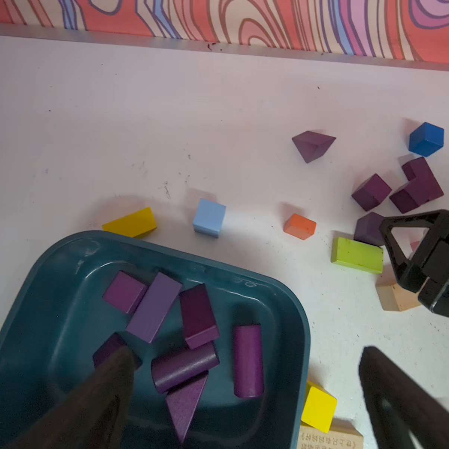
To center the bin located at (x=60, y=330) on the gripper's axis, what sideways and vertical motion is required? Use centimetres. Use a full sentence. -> Aligning the claw with the bin located at (x=60, y=330) in the gripper's own frame takes 18.1 centimetres left and 11.2 centimetres down.
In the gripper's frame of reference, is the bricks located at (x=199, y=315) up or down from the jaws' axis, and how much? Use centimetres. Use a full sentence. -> The gripper's vertical error to the bricks located at (x=199, y=315), expressed in its own frame, is 9.8 centimetres down.
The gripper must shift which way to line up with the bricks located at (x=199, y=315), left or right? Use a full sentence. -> To bring the tool in line with the bricks located at (x=199, y=315), nudge it left.
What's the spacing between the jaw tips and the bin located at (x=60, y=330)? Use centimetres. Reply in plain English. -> Straight-line range from the fingertips to the bin located at (x=60, y=330): 24.0 centimetres.
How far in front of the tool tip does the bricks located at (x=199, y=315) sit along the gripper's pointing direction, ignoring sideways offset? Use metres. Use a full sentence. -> The gripper's remaining advance to be level with the bricks located at (x=199, y=315) is 0.116 metres.
